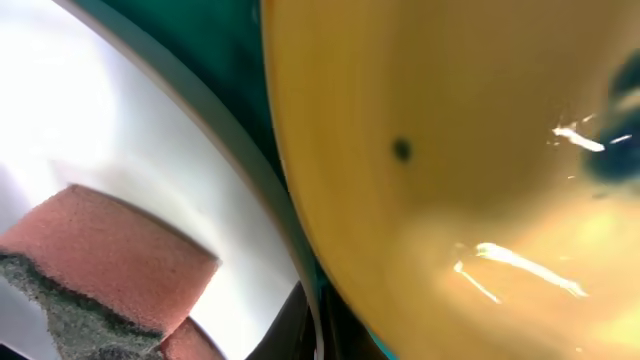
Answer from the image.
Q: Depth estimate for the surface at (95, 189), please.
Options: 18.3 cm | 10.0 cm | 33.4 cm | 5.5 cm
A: 10.0 cm
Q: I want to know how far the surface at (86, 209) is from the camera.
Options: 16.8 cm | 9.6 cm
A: 9.6 cm
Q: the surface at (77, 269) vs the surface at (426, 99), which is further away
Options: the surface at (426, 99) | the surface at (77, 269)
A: the surface at (77, 269)
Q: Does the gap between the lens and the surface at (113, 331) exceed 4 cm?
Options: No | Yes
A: Yes
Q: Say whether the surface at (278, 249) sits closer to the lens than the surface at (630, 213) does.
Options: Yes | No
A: No
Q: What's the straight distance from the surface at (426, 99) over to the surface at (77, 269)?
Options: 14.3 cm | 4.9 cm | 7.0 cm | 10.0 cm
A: 10.0 cm
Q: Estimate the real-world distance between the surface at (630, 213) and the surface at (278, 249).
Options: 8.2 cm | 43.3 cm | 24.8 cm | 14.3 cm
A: 8.2 cm
